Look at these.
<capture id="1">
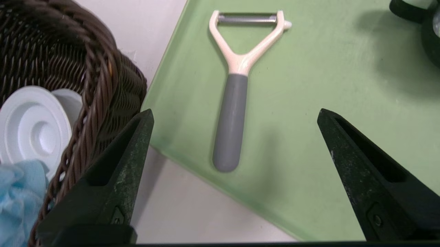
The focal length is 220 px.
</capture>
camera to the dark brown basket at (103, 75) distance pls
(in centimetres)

13 cm

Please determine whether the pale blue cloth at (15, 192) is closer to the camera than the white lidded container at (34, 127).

yes

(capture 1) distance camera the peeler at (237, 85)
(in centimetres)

19 cm

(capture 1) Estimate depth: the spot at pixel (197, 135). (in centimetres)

21 cm

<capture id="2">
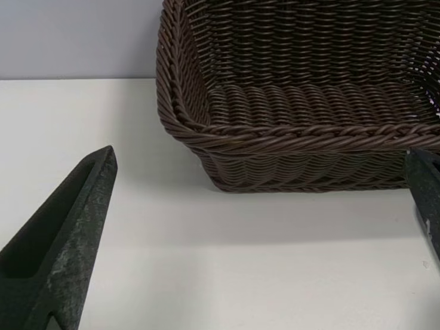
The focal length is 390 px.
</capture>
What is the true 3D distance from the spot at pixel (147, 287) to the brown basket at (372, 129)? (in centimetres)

18 cm

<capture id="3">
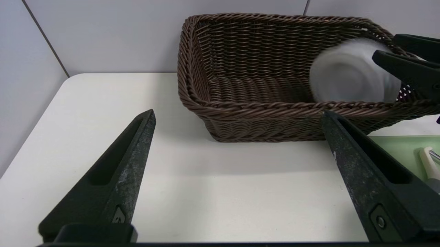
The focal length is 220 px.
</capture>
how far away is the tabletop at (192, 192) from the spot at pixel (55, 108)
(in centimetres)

26 cm

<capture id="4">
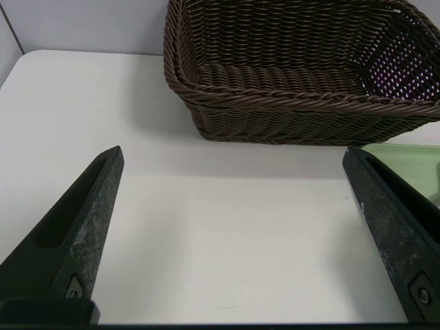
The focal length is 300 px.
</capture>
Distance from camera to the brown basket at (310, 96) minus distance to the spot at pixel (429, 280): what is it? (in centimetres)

18 cm

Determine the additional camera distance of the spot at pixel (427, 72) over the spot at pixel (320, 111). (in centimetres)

6 cm

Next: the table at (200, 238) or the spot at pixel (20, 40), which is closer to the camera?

the table at (200, 238)

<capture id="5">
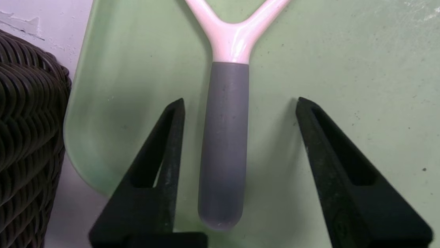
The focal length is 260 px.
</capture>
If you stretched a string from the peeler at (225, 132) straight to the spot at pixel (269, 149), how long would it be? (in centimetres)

3 cm

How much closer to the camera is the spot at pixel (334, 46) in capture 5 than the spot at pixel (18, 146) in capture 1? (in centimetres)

12 cm

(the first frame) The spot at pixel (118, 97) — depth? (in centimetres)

15 cm

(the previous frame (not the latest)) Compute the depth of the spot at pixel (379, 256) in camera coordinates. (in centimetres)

28 cm

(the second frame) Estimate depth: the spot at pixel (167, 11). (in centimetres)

30 cm

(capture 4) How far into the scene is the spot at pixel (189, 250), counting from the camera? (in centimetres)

27 cm

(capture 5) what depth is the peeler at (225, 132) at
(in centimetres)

12 cm

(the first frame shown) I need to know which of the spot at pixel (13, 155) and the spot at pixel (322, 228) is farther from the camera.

the spot at pixel (13, 155)

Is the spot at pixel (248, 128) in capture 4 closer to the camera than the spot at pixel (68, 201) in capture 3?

no

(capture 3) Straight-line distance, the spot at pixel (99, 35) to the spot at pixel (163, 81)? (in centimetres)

12 cm

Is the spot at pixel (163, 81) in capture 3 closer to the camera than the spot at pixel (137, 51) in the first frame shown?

no

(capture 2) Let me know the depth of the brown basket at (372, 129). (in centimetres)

23 cm

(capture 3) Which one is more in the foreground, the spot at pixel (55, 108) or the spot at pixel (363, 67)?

the spot at pixel (363, 67)

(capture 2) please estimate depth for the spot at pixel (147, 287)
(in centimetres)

27 cm

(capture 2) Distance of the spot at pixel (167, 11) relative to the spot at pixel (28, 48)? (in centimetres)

18 cm

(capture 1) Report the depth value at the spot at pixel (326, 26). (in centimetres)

18 cm

